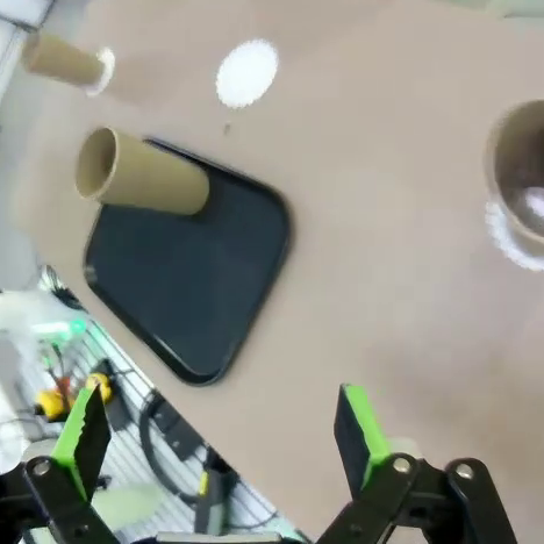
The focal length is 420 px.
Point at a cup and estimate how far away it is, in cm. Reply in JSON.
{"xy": [122, 171], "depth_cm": 41.3}
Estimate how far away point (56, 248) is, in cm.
77.6
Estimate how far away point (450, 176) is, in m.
0.347
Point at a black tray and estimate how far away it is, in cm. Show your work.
Position in the image: (187, 281)
Edges: (141, 338), (226, 169)
Span in pixels = sqrt((226 - 141)^2 + (338 - 169)^2) = 189 px
True span: about 25.9 cm
Distance = focal length * true span / span in pixels = 420 * 25.9 / 189 = 57.6 cm
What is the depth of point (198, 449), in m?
0.694
